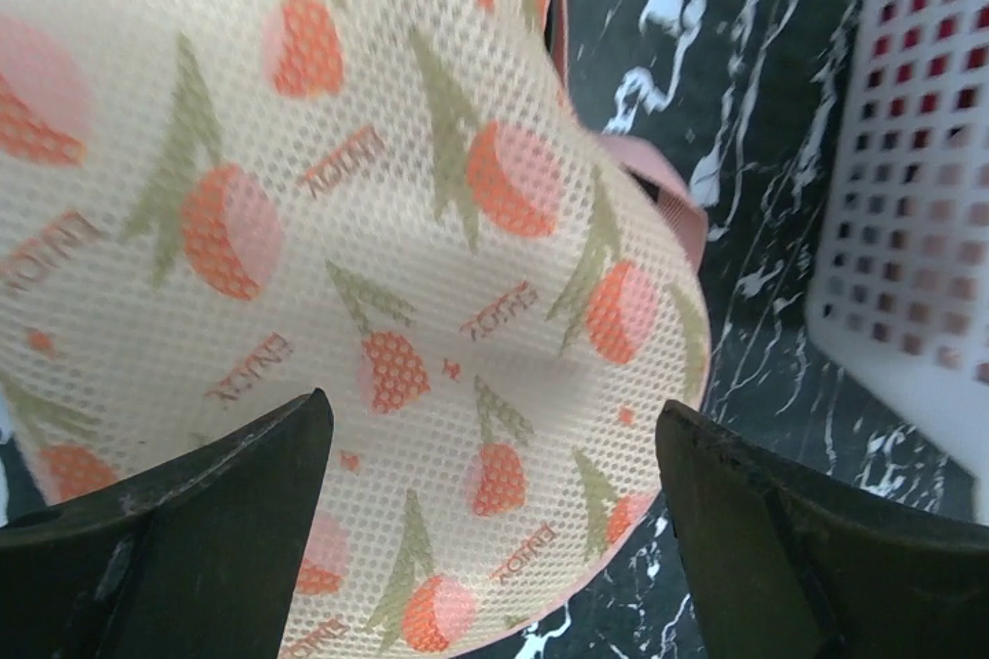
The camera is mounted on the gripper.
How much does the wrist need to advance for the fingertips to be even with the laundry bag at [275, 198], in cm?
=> 2.3
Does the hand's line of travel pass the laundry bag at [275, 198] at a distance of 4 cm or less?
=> no
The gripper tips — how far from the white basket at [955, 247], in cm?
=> 13.9
